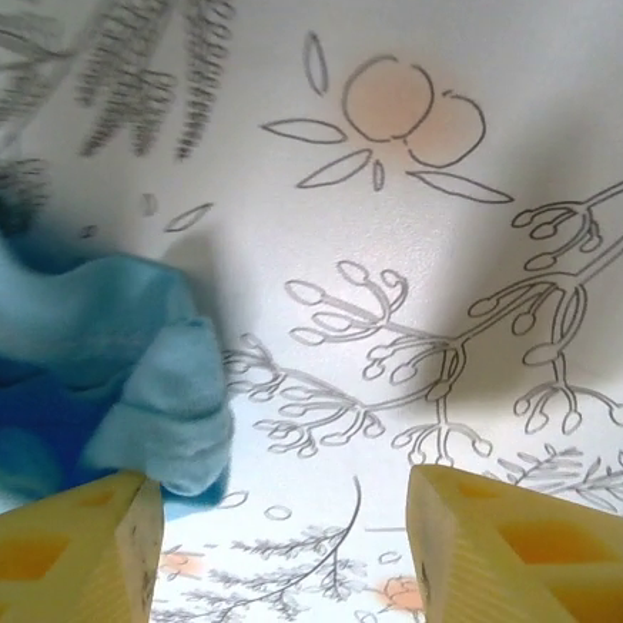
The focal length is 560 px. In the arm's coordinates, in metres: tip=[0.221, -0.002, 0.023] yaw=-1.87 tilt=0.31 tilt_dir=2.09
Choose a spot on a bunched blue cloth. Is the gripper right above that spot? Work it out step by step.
Bunched blue cloth: pixel (3, 352)
Where the gripper would land: (302, 414)
Offset right in the picture ≈ -0.048 m
Offset up in the picture ≈ 0.022 m
Picture right, in the arm's axes = (cos(yaw), sin(yaw)) = (cos(-1.87), sin(-1.87)) = (-0.295, -0.956)
Picture up, in the arm's axes = (-sin(yaw), cos(yaw)) = (0.956, -0.295)
Move = offset right × picture right + offset up × picture up = -0.048 × (-0.295, -0.956) + 0.022 × (0.956, -0.295) = (0.035, 0.039) m
New position = tip + move = (0.221, -0.002) + (0.035, 0.039) = (0.256, 0.037) m
Length of the move = √(0.035² + 0.039²) = 0.052 m
Lined up (within 0.02 m)? 0.052 ≥ 0.02, so no
